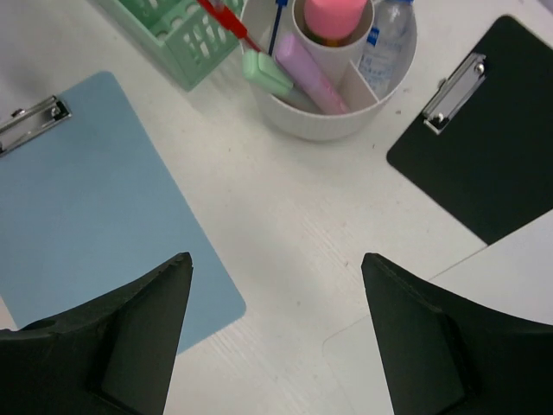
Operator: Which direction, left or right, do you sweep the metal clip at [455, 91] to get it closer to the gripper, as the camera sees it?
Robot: Left.
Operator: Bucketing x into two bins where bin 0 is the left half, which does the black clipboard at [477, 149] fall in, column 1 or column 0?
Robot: Column 1.
